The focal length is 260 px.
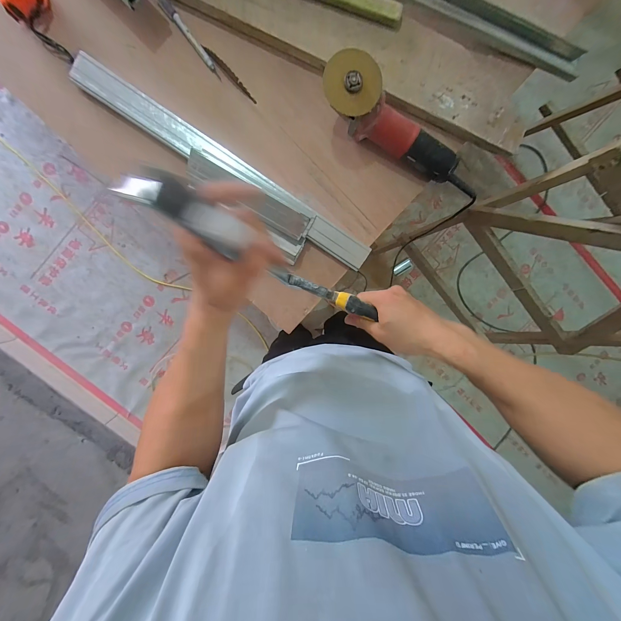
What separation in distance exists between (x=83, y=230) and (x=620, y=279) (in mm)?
2505

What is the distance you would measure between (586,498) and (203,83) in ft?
2.586

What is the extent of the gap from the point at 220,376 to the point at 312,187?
1.321ft

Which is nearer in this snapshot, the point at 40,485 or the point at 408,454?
the point at 408,454

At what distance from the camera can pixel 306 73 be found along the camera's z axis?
1.602 feet

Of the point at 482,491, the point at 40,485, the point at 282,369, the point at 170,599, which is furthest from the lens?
the point at 40,485

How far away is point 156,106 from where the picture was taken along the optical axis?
47.8cm

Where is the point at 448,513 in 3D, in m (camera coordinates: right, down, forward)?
(0.099, 0.146, 0.189)

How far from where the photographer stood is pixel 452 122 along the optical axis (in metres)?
0.492

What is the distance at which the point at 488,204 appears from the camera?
0.699 metres

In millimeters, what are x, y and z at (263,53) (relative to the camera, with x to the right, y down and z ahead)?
(-87, -474, 483)

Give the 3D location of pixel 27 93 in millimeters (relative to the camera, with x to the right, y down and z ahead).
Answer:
(-504, -386, 467)

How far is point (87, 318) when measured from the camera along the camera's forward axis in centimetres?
124.3

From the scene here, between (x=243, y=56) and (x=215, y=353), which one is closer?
(x=215, y=353)

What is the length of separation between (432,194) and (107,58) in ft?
3.957

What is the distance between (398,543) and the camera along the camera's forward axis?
0.559 feet

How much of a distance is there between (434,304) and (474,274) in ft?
0.792

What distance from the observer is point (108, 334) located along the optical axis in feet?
4.126

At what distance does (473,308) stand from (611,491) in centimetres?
125.7

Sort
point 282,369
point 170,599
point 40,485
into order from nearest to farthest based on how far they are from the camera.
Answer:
point 170,599
point 282,369
point 40,485

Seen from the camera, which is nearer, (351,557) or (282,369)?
(351,557)

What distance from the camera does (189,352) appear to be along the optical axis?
27.7 cm

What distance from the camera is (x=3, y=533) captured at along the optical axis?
29.85 inches
